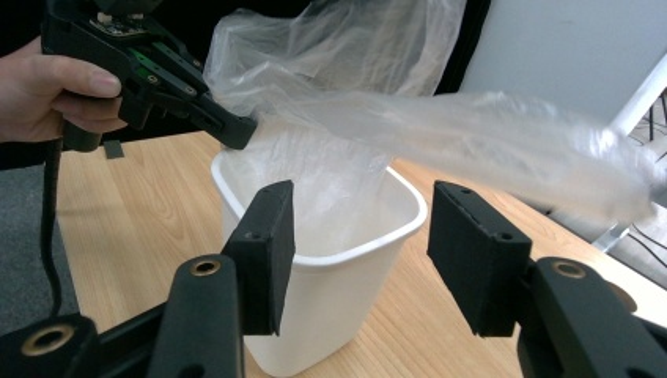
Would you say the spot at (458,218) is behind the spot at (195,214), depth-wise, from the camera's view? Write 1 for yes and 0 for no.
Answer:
0
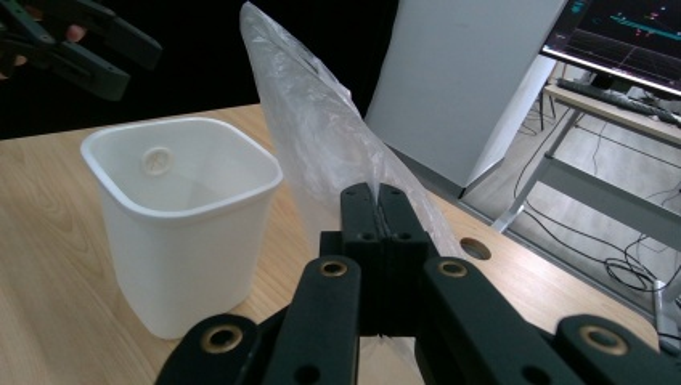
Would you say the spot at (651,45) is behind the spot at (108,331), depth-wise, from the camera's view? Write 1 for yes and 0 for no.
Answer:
1
